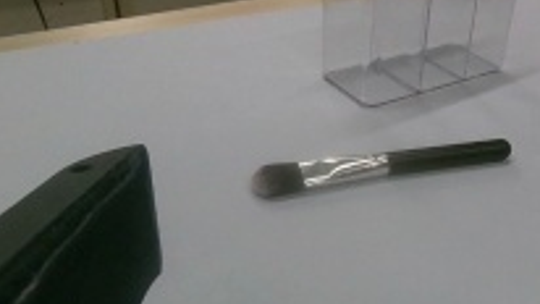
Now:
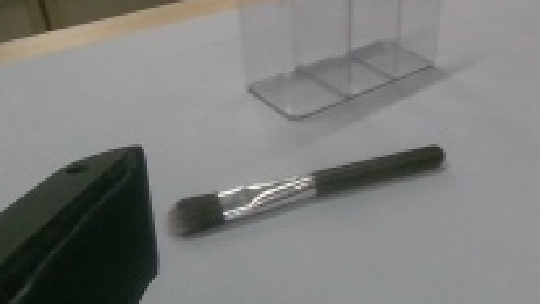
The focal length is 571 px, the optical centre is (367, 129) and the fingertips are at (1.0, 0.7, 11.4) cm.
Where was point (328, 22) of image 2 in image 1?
[406, 21]
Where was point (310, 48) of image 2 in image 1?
[387, 44]
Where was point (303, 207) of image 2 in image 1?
[376, 184]
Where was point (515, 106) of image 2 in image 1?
out of view
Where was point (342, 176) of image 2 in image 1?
[414, 159]
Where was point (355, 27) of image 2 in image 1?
[430, 28]
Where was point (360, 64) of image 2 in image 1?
[430, 63]
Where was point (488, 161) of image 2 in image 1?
out of view
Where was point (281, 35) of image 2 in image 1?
[361, 30]
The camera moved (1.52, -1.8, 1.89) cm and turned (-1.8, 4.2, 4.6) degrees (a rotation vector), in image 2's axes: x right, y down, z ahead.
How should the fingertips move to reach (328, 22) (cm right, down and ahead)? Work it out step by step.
Same point in image 1: (406, 21)
Lens distortion: small
Corrected for the turn = (406, 21) rotated by (1.8, -4.2, -4.6) degrees = (355, 1)
Shift in x = 355 − 328 = 27 px
Pixels from centre = 355 − 367 = -12 px
Depth = (focal length × move right − pixels from centre × move ahead) ÷ shift = (571 × 1.52 − (-12) × 1.89) ÷ 27 = (867.92 − (-22.68)) ÷ 27 = 890.6 ÷ 27 = 33.0 cm
Right of the camera = (x − centre x) × depth ÷ focal length = (328 − 367) × 33.0 ÷ 571 = -2.3 cm
Down from the camera = (y − centre y) × depth ÷ focal length = (22 − 129) × 33.0 ÷ 571 = -6.2 cm
From the fingertips = (right, down, depth) − fingertips = (-2.3, -6.2, 33.0) − (1.0, 0.7, 11.4) = (-3.3, -6.9, 21.6) cm
Between the fingers? no
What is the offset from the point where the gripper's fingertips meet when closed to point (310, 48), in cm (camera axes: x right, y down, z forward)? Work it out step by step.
Same point in image 1: (387, 44)
Lens distortion: small
Corrected for the turn = (387, 44) rotated by (1.8, -4.2, -4.6) degrees = (338, 26)
Shift in x = 338 − 310 = 28 px
Pixels from centre = 338 − 367 = -29 px
Depth = (focal length × move right − pixels from centre × move ahead) ÷ shift = (571 × 1.52 − (-29) × 1.89) ÷ 28 = (867.92 − (-54.81)) ÷ 28 = 922.73 ÷ 28 = 33.0 cm
Right of the camera = (x − centre x) × depth ÷ focal length = (310 − 367) × 33.0 ÷ 571 = -3.3 cm
Down from the camera = (y − centre y) × depth ÷ focal length = (48 − 129) × 33.0 ÷ 571 = -4.7 cm
From the fingertips = (right, down, depth) − fingertips = (-3.3, -4.7, 33.0) − (1.0, 0.7, 11.4) = (-4.3, -5.4, 21.6) cm
Between the fingers? no
